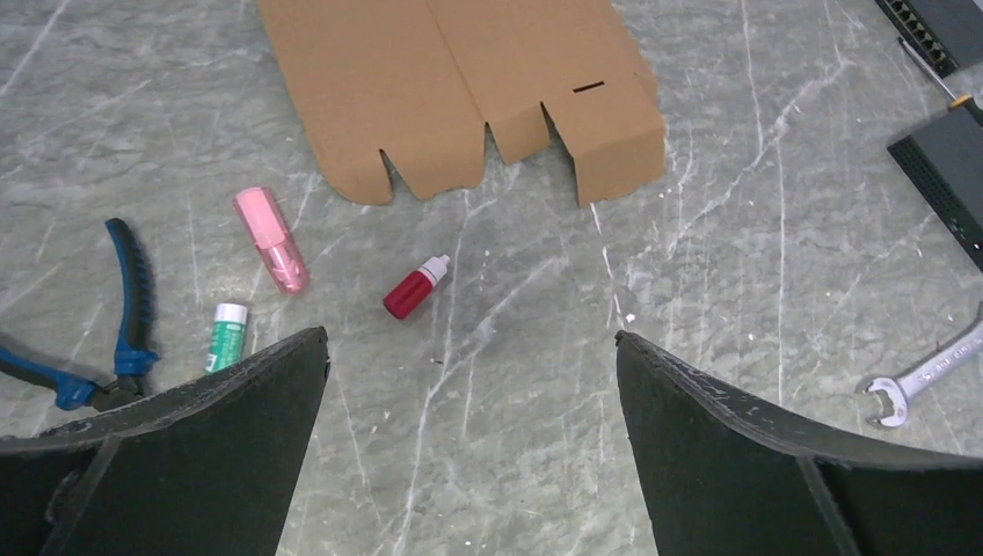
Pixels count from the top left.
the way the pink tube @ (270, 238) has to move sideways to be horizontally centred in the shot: right.
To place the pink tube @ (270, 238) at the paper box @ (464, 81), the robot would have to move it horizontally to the right in the image.
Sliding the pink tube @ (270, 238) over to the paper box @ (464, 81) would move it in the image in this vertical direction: up.
